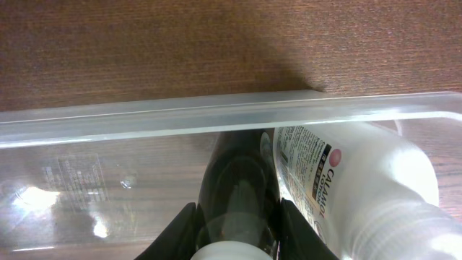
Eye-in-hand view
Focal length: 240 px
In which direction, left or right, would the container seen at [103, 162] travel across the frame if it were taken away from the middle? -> Left
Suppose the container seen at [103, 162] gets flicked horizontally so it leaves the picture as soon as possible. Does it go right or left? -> Left
